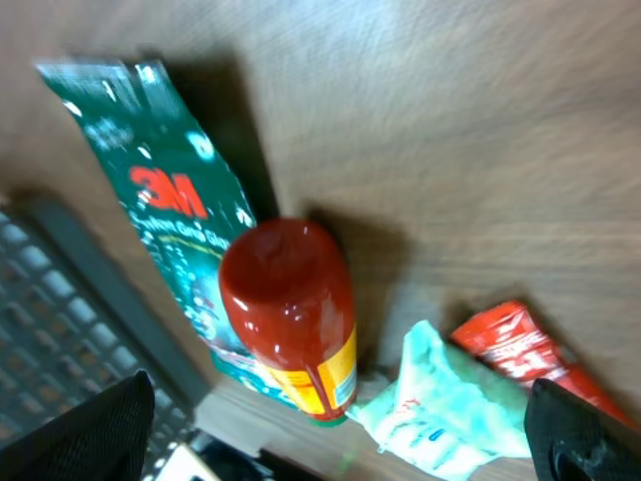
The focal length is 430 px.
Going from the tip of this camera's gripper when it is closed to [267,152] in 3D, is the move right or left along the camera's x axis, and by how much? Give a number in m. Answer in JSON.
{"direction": "left", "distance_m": 0.029}

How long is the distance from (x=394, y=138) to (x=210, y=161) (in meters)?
0.098

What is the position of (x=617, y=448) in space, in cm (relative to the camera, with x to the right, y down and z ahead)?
(4.5, 3.1, 6.3)

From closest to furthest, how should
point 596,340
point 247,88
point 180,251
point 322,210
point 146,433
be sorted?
1. point 146,433
2. point 596,340
3. point 247,88
4. point 322,210
5. point 180,251

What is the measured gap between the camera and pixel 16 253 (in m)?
0.410

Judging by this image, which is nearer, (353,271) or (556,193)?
(556,193)

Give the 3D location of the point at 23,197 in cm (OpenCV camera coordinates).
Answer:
(-34.5, -5.0, 51.4)

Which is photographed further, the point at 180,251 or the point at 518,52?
the point at 180,251

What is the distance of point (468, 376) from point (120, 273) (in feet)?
1.318

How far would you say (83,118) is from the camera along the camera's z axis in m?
0.260

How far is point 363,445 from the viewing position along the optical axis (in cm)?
37.5

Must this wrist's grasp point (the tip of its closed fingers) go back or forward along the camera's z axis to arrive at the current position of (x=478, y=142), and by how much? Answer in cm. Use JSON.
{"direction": "forward", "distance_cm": 4.7}

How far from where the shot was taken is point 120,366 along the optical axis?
48.0 cm

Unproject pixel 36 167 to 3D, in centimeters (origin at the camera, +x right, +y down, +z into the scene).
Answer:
(-27.0, -6.9, 42.1)

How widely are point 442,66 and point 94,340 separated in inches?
17.86

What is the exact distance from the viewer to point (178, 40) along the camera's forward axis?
0.196 meters

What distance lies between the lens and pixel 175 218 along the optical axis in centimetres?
27.5

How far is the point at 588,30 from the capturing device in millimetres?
105

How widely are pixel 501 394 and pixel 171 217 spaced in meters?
0.212

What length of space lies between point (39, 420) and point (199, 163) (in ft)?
1.156

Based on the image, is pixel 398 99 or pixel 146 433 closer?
pixel 146 433

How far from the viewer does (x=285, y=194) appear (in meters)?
0.220

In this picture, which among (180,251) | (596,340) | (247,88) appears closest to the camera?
(596,340)

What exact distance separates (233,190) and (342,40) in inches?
3.88

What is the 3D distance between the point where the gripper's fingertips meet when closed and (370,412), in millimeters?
156

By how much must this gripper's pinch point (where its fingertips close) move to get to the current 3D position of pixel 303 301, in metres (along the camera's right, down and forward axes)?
(-0.011, -0.009, 0.091)

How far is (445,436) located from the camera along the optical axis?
0.221m
